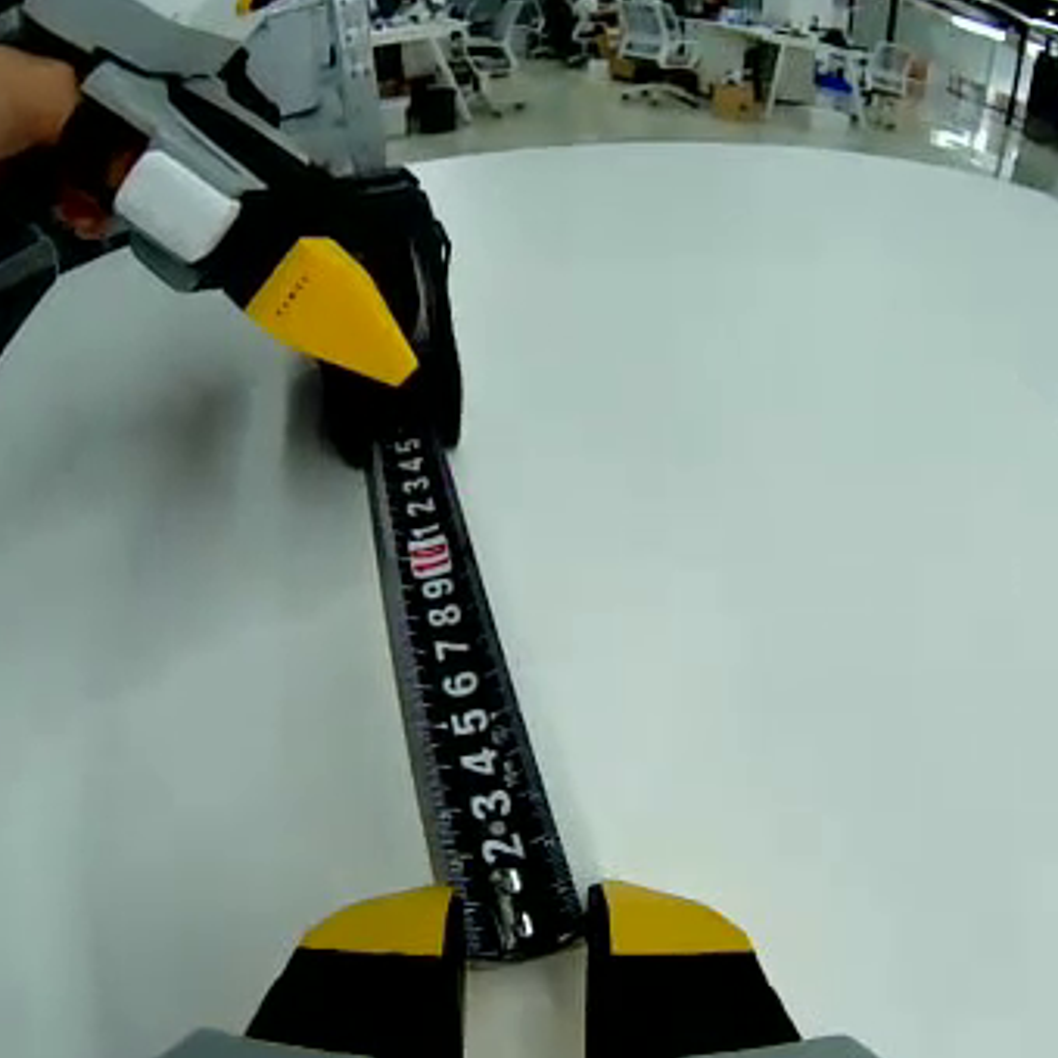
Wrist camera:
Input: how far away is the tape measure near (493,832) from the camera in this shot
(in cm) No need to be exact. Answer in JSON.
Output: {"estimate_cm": 11}
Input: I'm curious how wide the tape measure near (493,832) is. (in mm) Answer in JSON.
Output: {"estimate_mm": 25}
